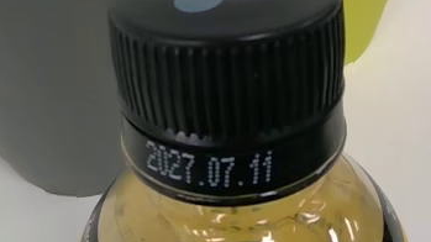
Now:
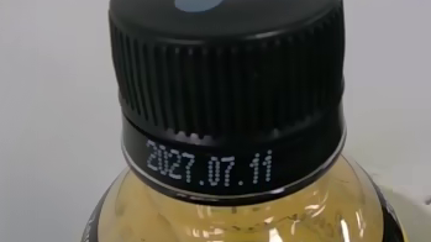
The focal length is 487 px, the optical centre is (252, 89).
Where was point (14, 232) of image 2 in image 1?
out of view
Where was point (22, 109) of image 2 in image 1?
out of view
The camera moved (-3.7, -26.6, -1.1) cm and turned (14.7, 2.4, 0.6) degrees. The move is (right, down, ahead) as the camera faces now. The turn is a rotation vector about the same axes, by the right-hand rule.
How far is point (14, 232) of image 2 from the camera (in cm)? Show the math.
Same point in image 1: out of view, so can't triangulate
Estimated depth ≈ 29.8 cm
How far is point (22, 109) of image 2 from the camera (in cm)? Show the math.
Same point in image 1: out of view, so can't triangulate
Estimated depth ≈ 26.2 cm
